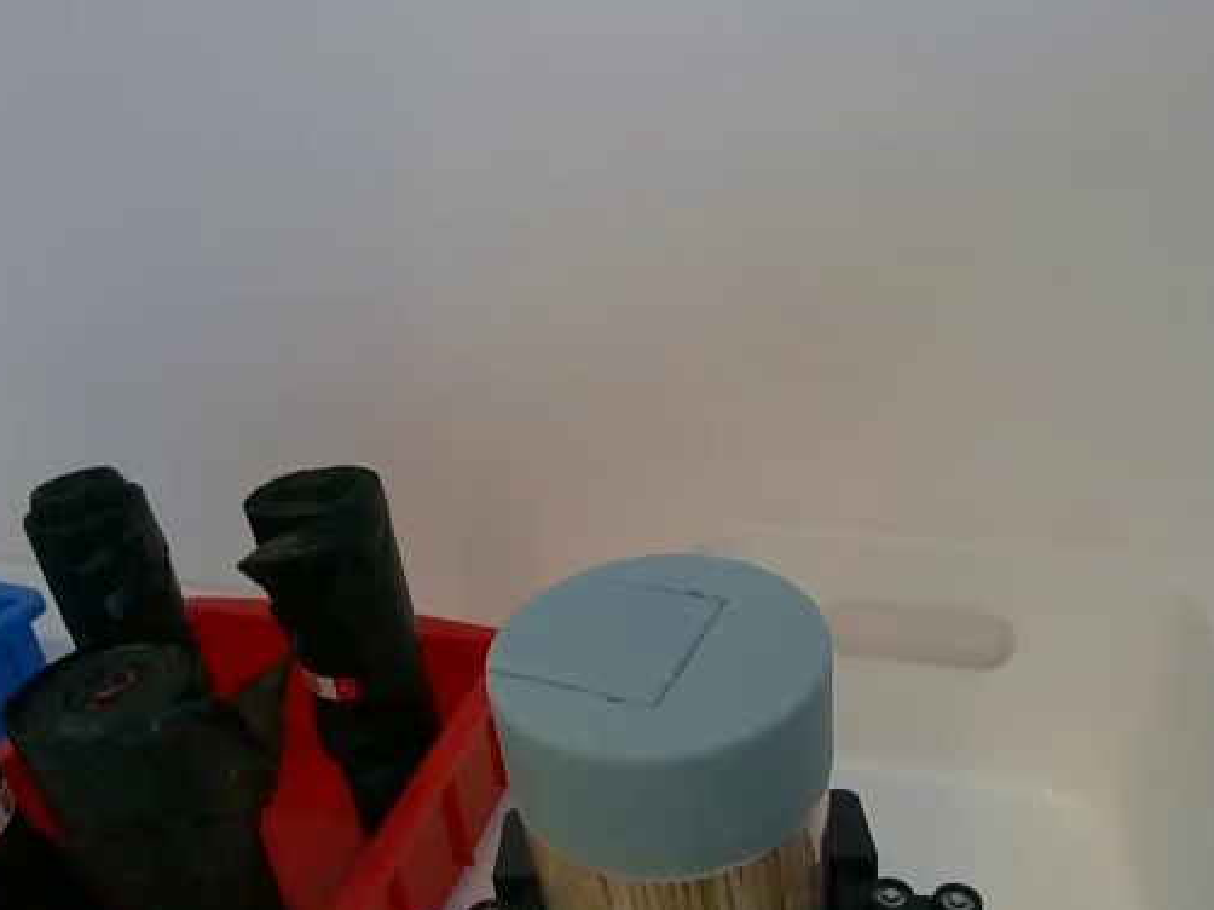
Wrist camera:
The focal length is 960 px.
[request] Check whether the pale blue lid at column 656, row 683 measures more than 0.02m from side to side.
[reply] yes
[request] Estimate the distance between the camera and the black roll at column 330, row 562.
[reply] 0.324m
[request] Can you estimate how far the pale blue lid at column 656, row 683 is from the black roll at column 330, row 562?
[reply] 0.232m
